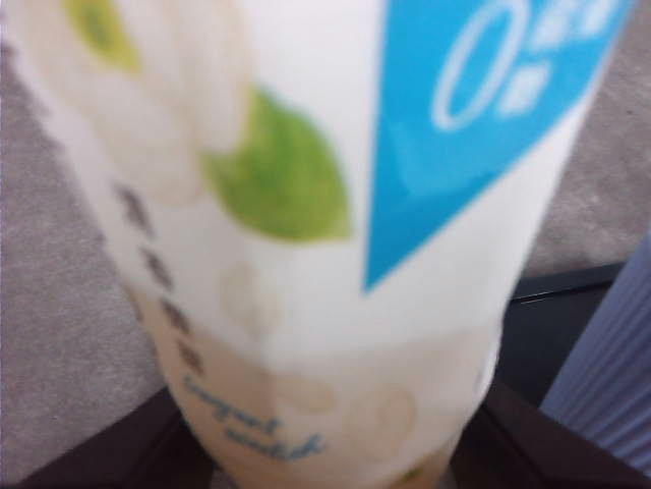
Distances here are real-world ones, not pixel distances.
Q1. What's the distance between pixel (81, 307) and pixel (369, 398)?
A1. 20.1 cm.

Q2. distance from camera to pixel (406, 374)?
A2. 6.0 cm.

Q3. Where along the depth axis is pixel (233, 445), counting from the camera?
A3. 7.1 cm.

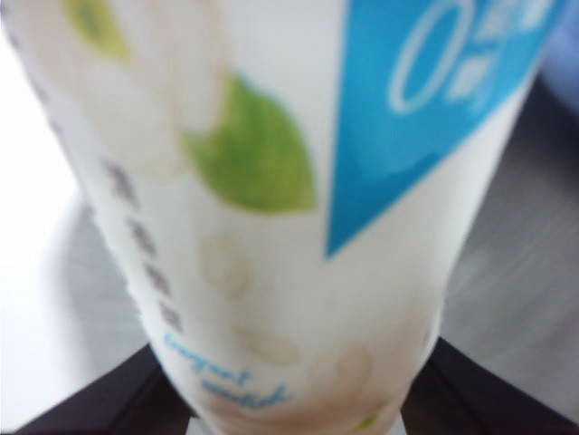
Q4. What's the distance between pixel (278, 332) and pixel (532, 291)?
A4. 22.6 cm.

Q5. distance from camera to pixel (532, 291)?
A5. 23.1 cm.

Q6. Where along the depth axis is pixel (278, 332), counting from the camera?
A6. 5.2 cm.

